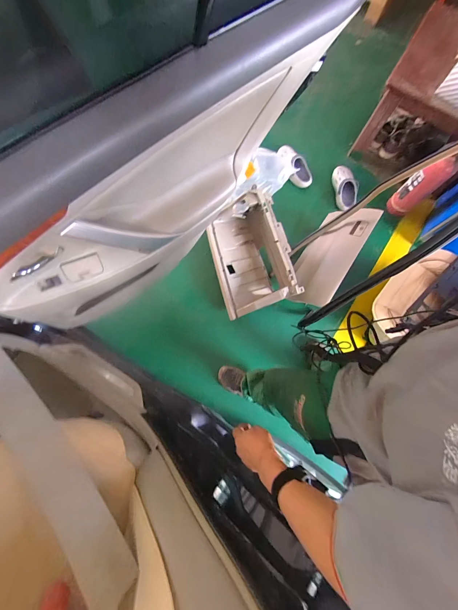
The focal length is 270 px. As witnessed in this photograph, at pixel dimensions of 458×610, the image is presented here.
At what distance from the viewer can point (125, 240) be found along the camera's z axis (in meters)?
0.636

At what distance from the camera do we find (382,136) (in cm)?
148.4

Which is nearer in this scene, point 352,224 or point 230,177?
point 230,177

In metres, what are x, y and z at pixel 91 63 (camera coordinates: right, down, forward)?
(-0.436, -0.766, 0.863)

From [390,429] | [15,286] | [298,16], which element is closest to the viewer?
[390,429]

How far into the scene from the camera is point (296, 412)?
699mm

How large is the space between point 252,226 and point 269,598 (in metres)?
1.355

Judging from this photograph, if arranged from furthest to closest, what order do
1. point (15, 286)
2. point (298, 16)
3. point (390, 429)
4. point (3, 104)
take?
point (3, 104)
point (15, 286)
point (298, 16)
point (390, 429)

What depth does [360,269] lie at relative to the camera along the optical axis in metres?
1.672

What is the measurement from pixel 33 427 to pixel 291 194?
1.561m

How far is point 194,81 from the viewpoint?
1.522 ft

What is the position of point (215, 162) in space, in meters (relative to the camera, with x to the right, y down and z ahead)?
(-0.035, -0.367, 0.700)

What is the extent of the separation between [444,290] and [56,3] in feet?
5.150

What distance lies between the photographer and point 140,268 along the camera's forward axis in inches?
30.09

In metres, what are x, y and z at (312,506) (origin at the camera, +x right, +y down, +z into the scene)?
(0.120, 0.292, 0.394)

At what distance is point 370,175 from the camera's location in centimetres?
164.6

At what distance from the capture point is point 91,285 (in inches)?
28.10

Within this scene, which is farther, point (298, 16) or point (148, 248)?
point (148, 248)

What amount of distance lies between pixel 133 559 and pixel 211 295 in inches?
39.30

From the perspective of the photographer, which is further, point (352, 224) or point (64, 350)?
point (352, 224)

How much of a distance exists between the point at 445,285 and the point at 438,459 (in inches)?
45.99

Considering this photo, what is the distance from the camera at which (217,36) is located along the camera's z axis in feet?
1.489

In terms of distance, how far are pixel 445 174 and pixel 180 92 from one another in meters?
1.284
